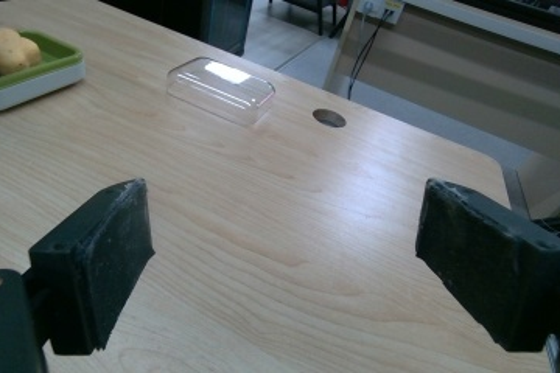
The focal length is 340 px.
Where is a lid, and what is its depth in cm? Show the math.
Position in the image: (223, 89)
Edge pixels: (173, 69), (269, 109)
Size in pixels = √((269 − 173)² + (109 − 69)²) = 104 px
Physical size ≈ 13.4 cm
Depth = focal length × physical size ÷ size in pixels = 340 × 13.4 ÷ 104 = 43.8 cm
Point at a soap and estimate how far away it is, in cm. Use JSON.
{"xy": [2, 47], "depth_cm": 33.2}
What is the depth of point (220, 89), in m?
0.419
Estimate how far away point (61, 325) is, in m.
0.063
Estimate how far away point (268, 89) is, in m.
0.451
